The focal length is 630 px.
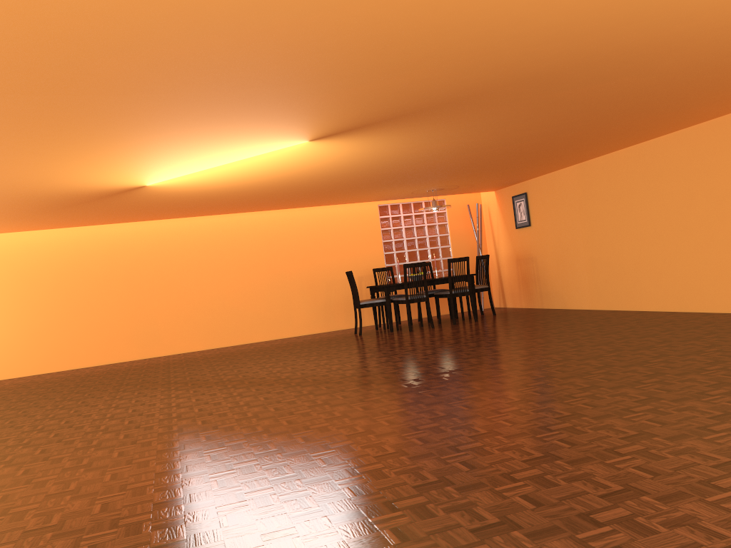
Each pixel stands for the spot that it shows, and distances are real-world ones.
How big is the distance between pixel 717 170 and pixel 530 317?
2.63m

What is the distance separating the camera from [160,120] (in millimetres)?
3515

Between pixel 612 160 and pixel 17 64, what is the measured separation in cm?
592

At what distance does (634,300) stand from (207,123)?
5004 millimetres

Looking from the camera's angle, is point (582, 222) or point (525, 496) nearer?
point (525, 496)

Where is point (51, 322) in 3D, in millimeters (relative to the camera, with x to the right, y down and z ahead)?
(-3876, 604, 7821)

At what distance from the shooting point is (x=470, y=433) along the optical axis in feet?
8.87

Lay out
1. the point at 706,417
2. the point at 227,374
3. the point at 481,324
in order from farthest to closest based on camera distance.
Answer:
the point at 481,324, the point at 227,374, the point at 706,417

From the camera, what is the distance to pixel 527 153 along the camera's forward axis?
6.20 m

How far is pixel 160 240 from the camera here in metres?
8.24

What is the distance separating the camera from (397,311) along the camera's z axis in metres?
8.63

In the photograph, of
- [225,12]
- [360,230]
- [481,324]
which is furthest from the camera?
[360,230]

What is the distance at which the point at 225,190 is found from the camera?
20.4ft

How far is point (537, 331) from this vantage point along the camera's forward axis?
599 centimetres

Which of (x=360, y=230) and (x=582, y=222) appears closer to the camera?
(x=582, y=222)

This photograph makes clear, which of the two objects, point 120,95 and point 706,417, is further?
point 120,95

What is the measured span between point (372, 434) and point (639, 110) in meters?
3.44

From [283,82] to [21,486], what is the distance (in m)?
2.18

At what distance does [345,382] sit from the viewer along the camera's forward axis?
4.43 meters

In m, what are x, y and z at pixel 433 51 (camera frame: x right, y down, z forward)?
(0.31, -1.03, 2.92)

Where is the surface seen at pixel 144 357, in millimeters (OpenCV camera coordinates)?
(-2836, 1067, 8125)

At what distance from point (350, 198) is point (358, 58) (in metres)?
5.07

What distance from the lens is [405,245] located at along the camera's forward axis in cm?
926
